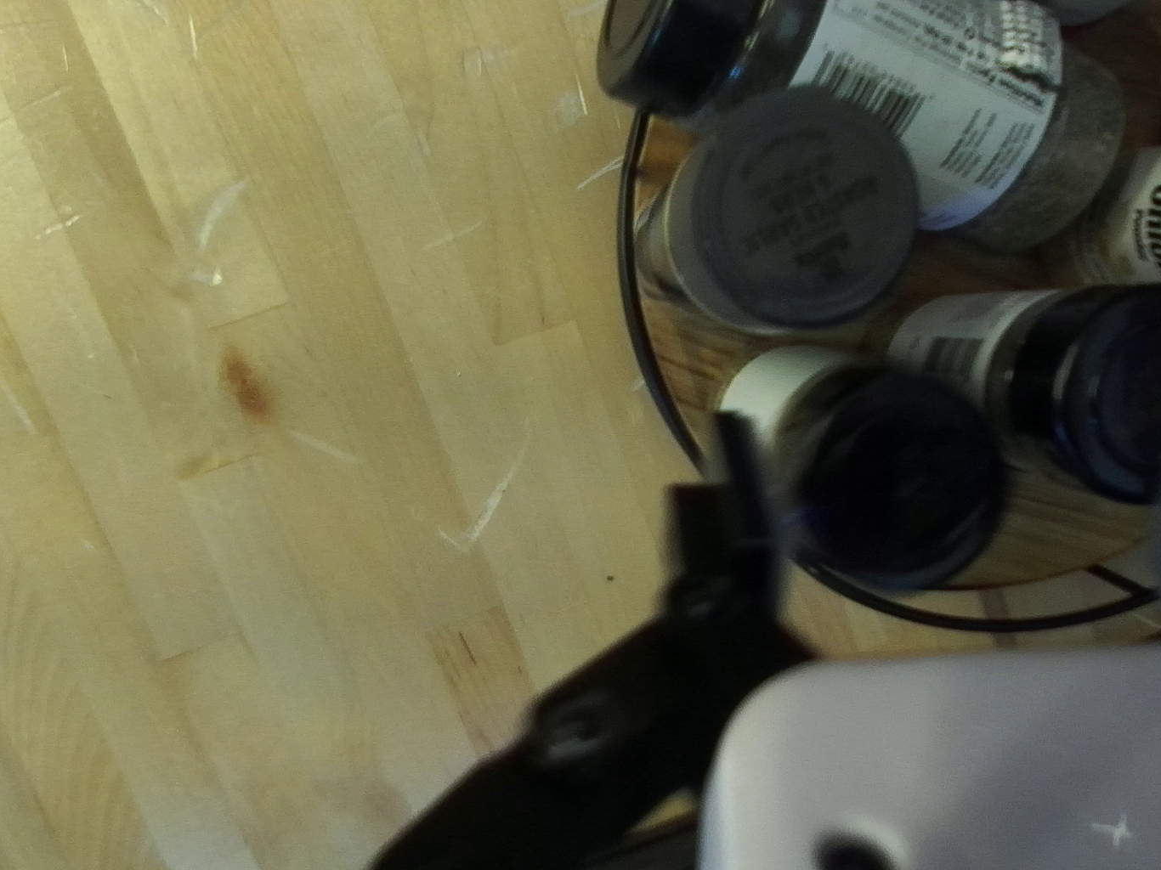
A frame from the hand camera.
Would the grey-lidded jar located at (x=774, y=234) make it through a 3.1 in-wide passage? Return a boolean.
True
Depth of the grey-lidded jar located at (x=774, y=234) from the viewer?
198 mm
